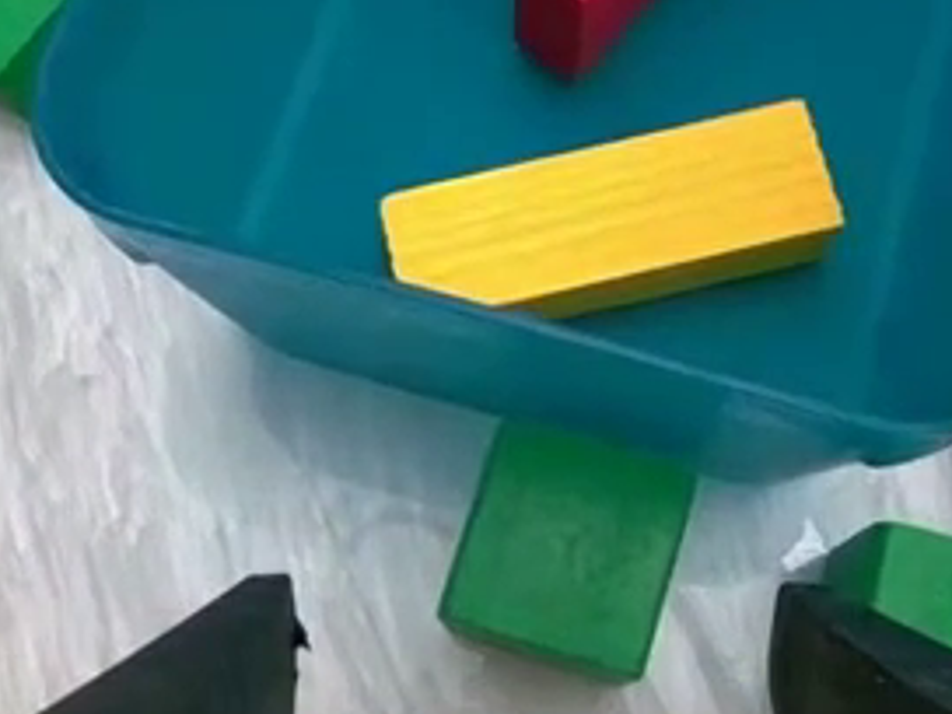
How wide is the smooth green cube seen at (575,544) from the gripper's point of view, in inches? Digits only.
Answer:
1.2
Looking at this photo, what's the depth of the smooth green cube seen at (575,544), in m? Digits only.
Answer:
0.166
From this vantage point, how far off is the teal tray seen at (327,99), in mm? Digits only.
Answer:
213
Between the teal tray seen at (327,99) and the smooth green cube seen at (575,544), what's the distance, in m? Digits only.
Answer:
0.100
